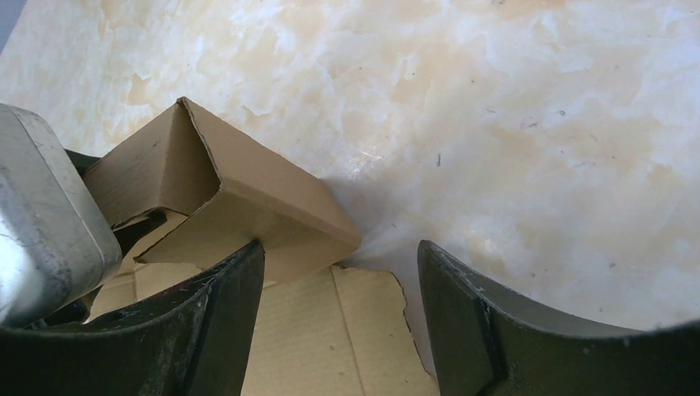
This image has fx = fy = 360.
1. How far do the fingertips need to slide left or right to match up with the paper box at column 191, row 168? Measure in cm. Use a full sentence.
The lateral shift required before the jaws line up with the paper box at column 191, row 168 is 5.5 centimetres to the left.
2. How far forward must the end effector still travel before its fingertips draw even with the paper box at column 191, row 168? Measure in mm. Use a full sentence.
In the pointing direction, the distance still to close between the jaws and the paper box at column 191, row 168 is 13 millimetres.
